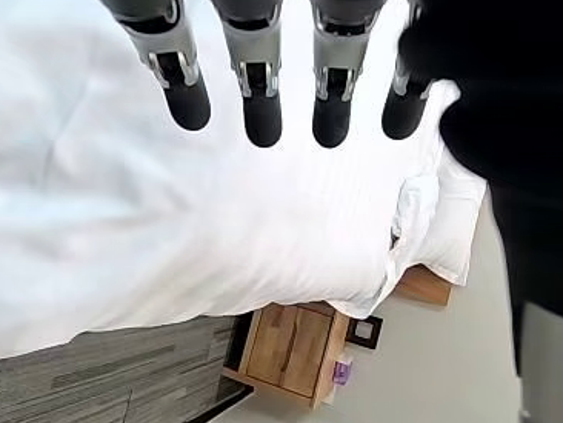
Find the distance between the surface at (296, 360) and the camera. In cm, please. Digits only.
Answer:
147.1
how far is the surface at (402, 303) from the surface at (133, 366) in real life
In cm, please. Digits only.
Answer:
90.6
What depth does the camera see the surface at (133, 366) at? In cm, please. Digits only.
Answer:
112.6
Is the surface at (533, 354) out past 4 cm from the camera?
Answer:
Yes.
